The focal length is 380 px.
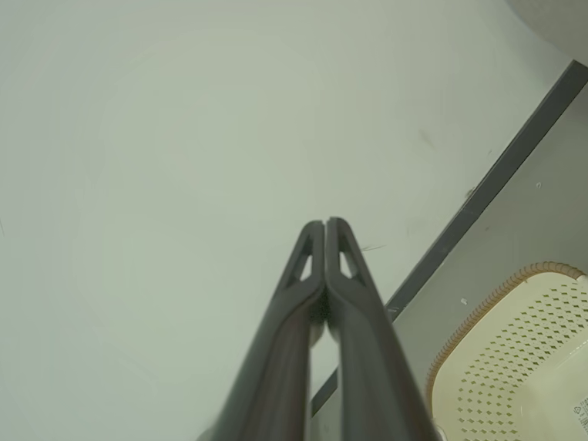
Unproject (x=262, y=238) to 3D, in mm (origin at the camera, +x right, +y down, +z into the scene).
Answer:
(-56, 33, 721)

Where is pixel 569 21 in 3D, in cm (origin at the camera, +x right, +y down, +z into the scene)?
(19.0, -13.6, 25.0)

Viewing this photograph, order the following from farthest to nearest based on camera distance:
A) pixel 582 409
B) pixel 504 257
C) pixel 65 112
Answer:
1. pixel 504 257
2. pixel 65 112
3. pixel 582 409

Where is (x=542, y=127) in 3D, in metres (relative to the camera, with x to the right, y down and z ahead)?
(0.390, -0.146, 0.582)

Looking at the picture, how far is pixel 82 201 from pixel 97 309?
30.4 cm

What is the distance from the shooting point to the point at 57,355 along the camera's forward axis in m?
0.95

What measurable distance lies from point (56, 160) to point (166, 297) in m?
0.36

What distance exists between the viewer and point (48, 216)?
65.9cm

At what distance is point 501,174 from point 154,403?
107.5 centimetres

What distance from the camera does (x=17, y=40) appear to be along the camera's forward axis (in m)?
0.47

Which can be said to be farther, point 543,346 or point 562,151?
point 562,151

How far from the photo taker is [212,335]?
0.93 metres

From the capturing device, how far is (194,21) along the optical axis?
0.47 m

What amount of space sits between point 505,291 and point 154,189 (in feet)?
1.74

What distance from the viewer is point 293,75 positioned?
0.52 meters

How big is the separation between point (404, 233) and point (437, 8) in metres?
0.39

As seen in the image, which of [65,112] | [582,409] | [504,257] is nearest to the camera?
[582,409]

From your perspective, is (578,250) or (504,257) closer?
(578,250)

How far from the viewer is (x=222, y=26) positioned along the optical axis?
47.4 cm

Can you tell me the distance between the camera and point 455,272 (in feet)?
2.39

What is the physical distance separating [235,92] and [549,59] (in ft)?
1.44

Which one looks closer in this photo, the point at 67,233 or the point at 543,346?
the point at 543,346

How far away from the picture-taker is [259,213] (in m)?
0.68
